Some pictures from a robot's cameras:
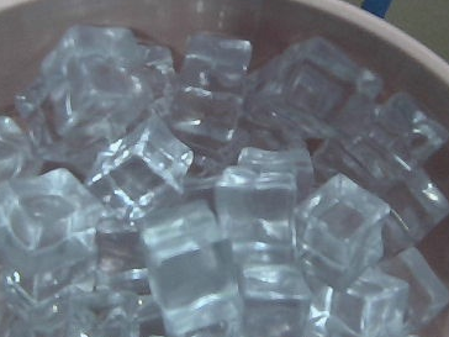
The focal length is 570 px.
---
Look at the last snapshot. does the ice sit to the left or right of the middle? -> right
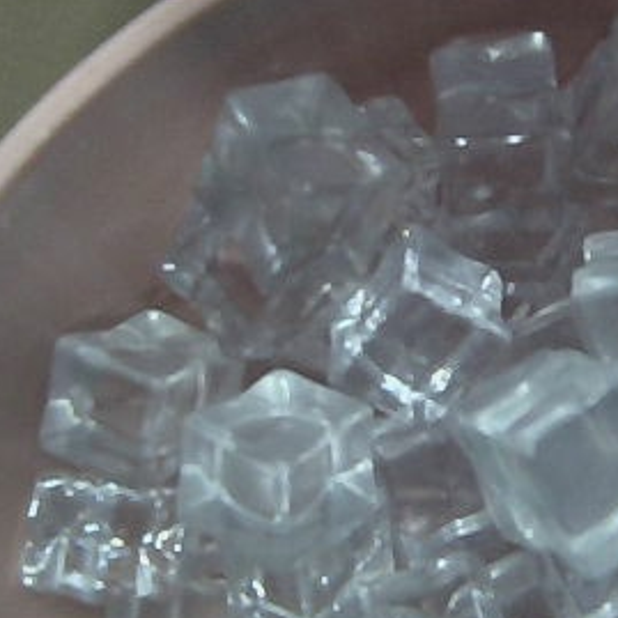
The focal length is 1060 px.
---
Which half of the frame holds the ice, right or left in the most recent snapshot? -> left
